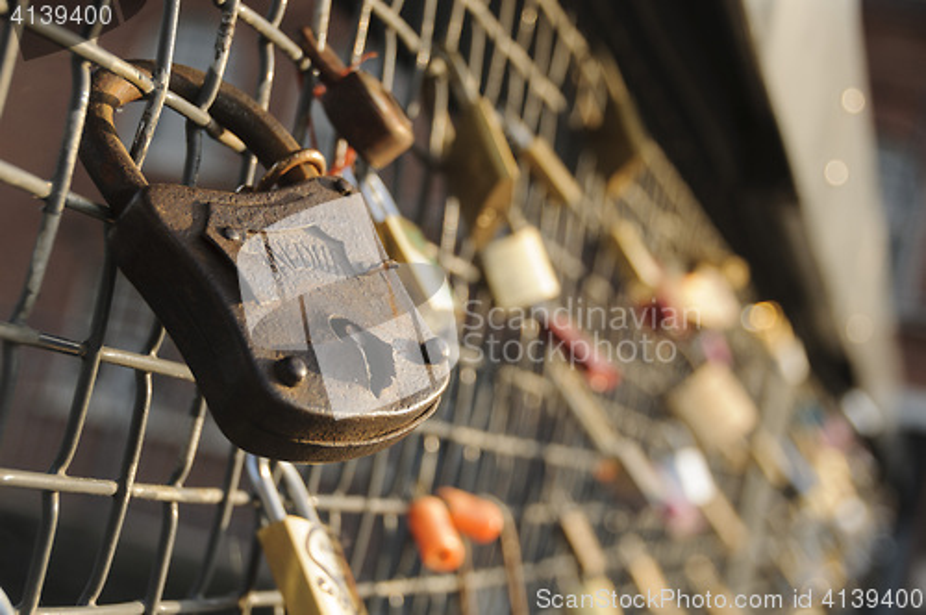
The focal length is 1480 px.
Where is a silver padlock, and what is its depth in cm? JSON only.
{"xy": [519, 269], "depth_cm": 55.1}
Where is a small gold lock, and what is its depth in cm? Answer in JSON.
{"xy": [478, 160], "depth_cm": 50.7}
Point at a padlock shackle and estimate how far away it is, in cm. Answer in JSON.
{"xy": [187, 87], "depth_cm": 37.3}
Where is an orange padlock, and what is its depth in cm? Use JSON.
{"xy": [436, 534], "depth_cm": 51.2}
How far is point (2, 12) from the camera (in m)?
0.327
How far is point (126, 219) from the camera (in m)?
0.333
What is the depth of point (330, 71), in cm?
41.8
